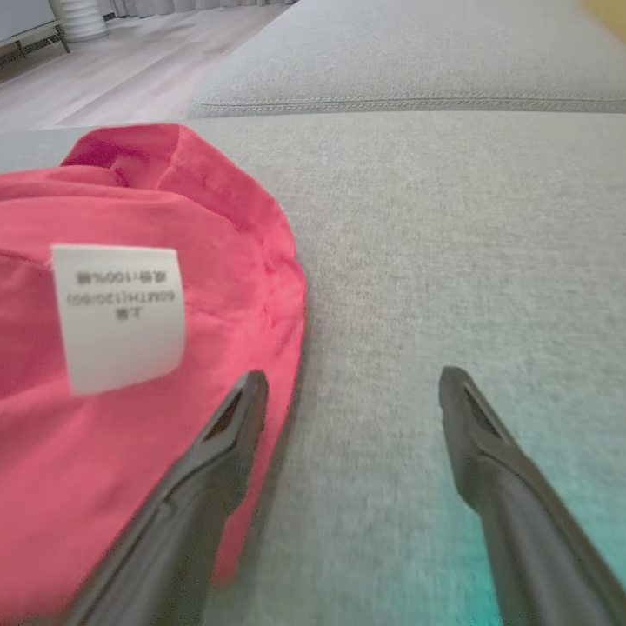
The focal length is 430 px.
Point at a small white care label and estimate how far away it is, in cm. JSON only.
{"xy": [119, 283], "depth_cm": 9.5}
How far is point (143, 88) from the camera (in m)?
1.704
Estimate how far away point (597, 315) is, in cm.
13.6
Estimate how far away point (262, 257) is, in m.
0.159
